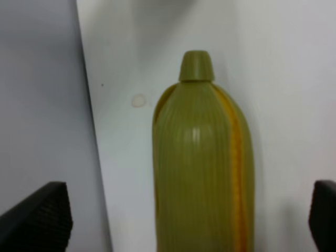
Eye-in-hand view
Query: distance from camera to the ribbed toy corn cob at 202,174? Reply in plain English.
Result: The depth is 13.4 centimetres.
Query: Looking at this photo, what's the depth of pixel 241,175? Reply in plain English.
Result: That's 14.0 centimetres.
Query: How far away from the viewer does pixel 317,102 sit? Reply in plain English.
Result: Maybe 15.9 centimetres.
Query: how far away is pixel 139,234 from the camera in this shot
Reply in plain English.
Result: Its depth is about 21.0 centimetres.
